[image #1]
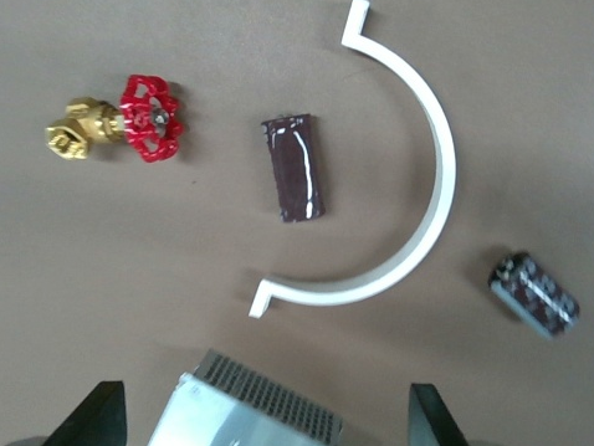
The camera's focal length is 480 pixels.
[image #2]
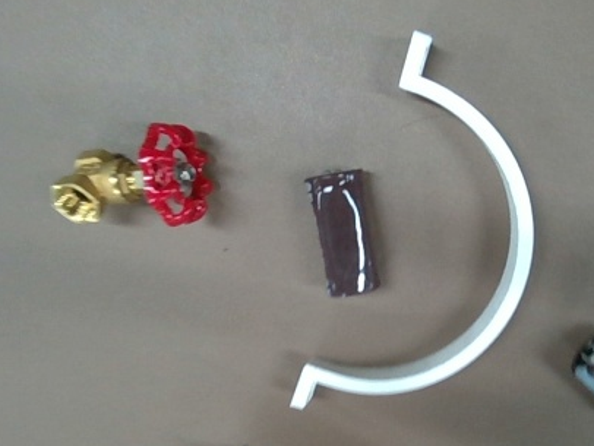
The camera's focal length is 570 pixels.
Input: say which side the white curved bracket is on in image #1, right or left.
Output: Right.
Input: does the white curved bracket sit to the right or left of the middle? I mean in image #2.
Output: Right.
